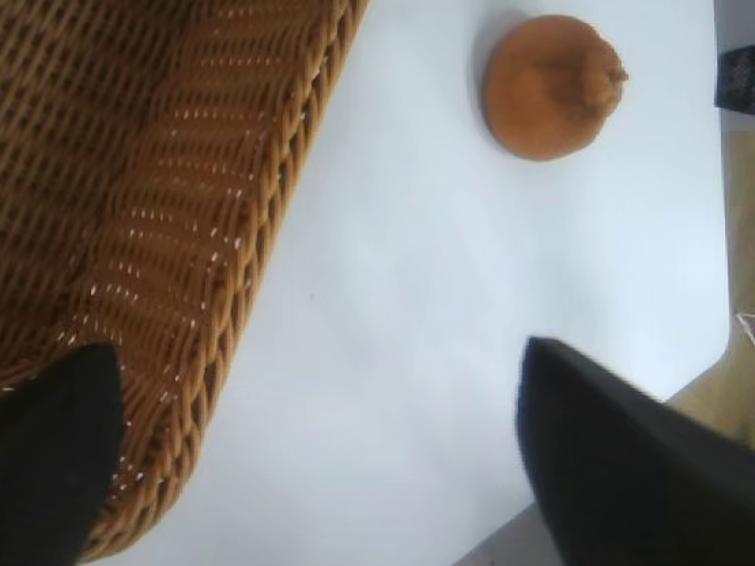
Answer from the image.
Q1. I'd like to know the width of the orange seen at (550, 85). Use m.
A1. 0.081 m or so.

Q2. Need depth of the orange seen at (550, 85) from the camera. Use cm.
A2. Its depth is about 41.9 cm.

